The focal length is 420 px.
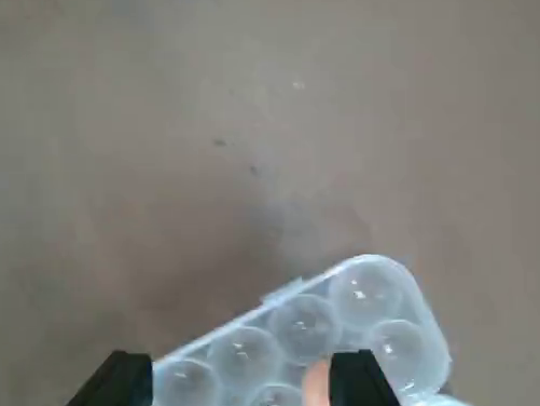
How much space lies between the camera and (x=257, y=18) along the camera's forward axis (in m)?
0.309

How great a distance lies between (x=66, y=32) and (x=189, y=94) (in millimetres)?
99

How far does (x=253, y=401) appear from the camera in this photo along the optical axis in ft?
0.952

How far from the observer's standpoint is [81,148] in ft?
1.013

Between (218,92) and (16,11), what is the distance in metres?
0.156

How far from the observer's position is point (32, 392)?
311mm

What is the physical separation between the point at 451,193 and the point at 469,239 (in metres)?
0.037

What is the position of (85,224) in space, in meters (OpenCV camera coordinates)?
(-0.137, 0.016, 0.309)

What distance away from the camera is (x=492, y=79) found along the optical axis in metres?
0.310

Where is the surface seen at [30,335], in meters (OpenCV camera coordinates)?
(-0.182, 0.101, 0.310)

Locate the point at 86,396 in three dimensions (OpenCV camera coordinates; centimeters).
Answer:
(-4.7, 4.9, 10.3)

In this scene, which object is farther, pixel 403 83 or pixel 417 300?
pixel 403 83

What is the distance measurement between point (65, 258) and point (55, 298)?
3.2cm

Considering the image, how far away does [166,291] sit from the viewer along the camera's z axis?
0.311 m

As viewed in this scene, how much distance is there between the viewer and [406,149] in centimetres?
31.1

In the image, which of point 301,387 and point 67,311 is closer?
point 301,387

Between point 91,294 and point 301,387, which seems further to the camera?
point 91,294

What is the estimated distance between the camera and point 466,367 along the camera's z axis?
12.33 inches

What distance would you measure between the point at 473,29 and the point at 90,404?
0.335 meters

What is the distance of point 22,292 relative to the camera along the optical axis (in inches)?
12.19

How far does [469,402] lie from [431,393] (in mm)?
62
